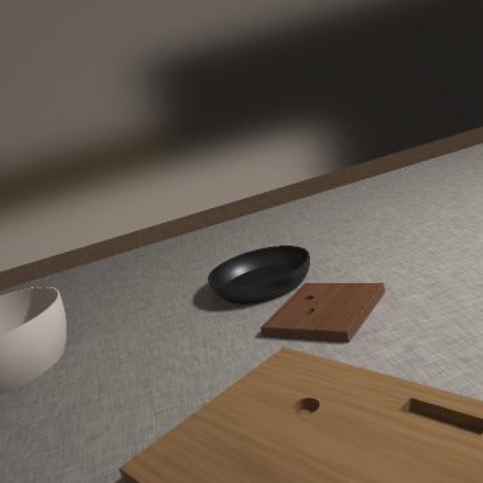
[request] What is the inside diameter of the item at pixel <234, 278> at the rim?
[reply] 91 millimeters
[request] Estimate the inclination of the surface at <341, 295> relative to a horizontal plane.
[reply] 0 deg
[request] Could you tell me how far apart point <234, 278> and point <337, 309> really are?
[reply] 153 millimeters
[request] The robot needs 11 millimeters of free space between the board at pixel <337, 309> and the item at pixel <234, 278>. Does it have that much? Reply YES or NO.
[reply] NO
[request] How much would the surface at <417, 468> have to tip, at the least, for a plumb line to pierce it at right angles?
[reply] 0 deg
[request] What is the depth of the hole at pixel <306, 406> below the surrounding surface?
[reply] 6 millimeters
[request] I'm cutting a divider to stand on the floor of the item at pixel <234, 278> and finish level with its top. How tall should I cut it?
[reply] 17 millimeters
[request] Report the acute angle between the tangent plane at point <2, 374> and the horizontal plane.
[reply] 72 deg
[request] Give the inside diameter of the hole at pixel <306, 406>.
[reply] 15 millimeters
